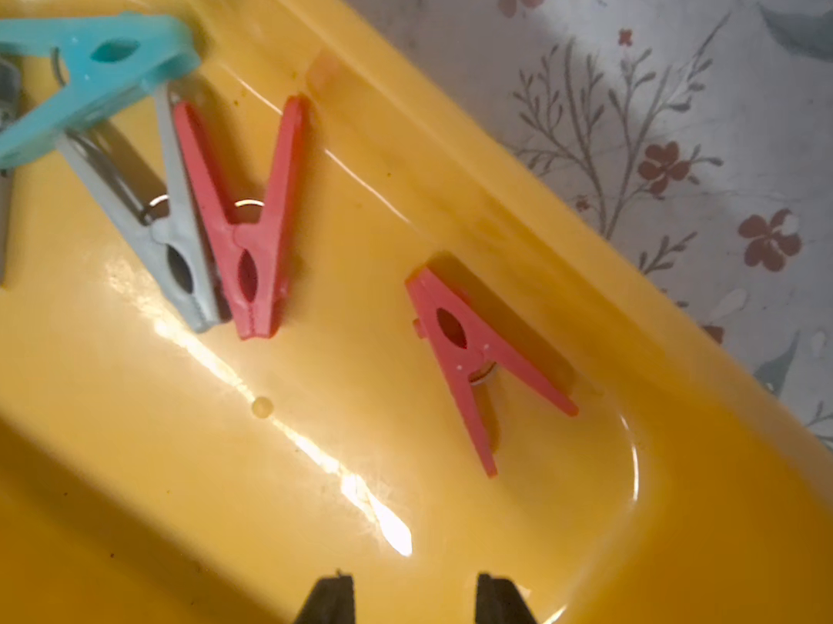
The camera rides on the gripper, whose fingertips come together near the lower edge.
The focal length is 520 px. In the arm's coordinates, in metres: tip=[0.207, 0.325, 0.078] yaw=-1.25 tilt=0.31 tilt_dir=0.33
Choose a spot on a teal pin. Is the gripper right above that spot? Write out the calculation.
Teal pin: at (81, 81)
Spot straight below the gripper: (416, 468)
Offset right in the image ≈ -0.079 m
Offset up in the image ≈ 0.097 m
Image right, in the arm's axes = (cos(yaw), sin(yaw)) = (cos(-1.25), sin(-1.25)) = (0.315, -0.949)
Image up, in the arm's axes = (-sin(yaw), cos(yaw)) = (0.949, 0.315)
Move = offset right * image right + offset up * image up = -0.079 * (0.315, -0.949) + 0.097 * (0.949, 0.315) = (0.067, 0.106) m
Target = tip + move = (0.207, 0.325) + (0.067, 0.106) = (0.274, 0.431) m
Distance to move = sqrt(0.067^2 + 0.106^2) = 0.125 m
Lined up (within 0.02 m)? 0.125 >= 0.02, so no
